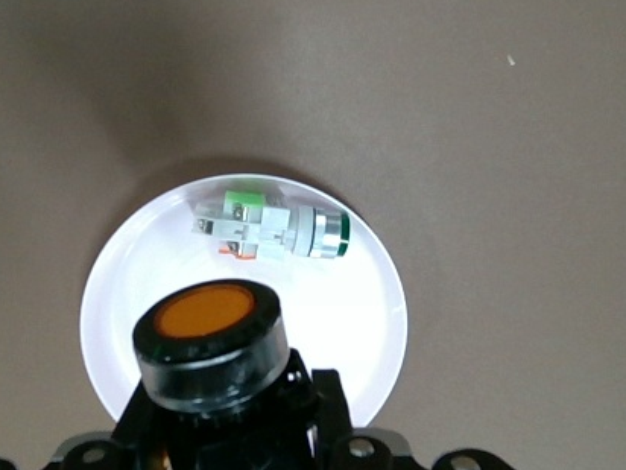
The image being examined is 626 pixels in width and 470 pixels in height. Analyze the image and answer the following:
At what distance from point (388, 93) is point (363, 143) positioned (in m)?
0.031

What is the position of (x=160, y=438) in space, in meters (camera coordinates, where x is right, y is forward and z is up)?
(-0.037, 0.143, -0.049)

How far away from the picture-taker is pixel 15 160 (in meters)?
0.313

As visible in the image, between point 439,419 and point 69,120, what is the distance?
28.6 centimetres

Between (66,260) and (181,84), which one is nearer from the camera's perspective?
(181,84)

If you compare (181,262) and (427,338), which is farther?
(427,338)

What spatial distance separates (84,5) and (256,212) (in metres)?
0.143

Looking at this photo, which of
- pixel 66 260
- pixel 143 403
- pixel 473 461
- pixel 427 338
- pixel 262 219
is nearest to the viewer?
pixel 473 461

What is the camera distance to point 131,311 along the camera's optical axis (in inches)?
13.32

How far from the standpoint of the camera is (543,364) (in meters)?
0.380

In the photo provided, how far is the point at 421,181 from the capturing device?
0.340m

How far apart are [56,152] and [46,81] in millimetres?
39

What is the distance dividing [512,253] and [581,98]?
0.097m

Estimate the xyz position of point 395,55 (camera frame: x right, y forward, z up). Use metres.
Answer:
(0.045, 0.319, 0.098)

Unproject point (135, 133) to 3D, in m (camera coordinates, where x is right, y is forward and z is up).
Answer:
(-0.098, 0.315, 0.056)

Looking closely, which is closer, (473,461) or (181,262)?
(473,461)

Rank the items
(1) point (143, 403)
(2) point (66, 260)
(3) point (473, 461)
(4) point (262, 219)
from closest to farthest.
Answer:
(3) point (473, 461) → (1) point (143, 403) → (4) point (262, 219) → (2) point (66, 260)

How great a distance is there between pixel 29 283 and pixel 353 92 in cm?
21.5

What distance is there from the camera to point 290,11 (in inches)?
12.06

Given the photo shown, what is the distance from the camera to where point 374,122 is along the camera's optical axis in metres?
0.328

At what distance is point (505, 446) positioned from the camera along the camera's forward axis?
1.293 feet

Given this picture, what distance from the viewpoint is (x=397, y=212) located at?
34.4cm

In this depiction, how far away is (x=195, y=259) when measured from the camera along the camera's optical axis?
0.333 meters
